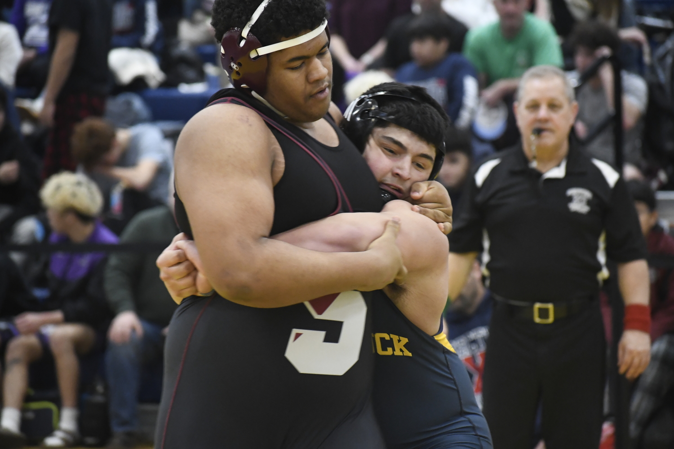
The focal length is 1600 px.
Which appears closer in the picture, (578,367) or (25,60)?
(578,367)

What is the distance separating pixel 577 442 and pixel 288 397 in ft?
12.8

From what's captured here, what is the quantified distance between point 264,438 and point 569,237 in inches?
161

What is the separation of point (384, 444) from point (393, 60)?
10410mm

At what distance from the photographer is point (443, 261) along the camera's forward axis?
4.18 m

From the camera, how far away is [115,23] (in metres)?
16.8

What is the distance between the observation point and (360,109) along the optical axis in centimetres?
464

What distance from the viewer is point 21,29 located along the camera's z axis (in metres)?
16.1

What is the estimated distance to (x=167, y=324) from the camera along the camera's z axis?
34.8ft

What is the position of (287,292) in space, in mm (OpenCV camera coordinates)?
(-108, 148, 3473)

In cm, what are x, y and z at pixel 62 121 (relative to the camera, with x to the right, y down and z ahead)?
(-201, -75, 1171)

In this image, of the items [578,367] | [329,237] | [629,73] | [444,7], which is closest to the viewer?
[329,237]

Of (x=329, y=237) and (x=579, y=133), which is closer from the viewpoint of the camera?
(x=329, y=237)

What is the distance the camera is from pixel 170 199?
12.1m

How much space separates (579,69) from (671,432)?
468 cm

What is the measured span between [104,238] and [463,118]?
3.31 m

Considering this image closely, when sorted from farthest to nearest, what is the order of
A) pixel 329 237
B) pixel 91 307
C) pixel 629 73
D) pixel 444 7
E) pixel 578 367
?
pixel 444 7
pixel 629 73
pixel 91 307
pixel 578 367
pixel 329 237

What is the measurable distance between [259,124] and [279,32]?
22cm

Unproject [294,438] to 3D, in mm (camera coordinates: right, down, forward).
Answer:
(-99, 500, 3734)

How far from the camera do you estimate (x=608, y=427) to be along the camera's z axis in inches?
338

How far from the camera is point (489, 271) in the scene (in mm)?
7828

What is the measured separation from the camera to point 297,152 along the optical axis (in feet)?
12.5

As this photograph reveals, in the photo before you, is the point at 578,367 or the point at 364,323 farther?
the point at 578,367
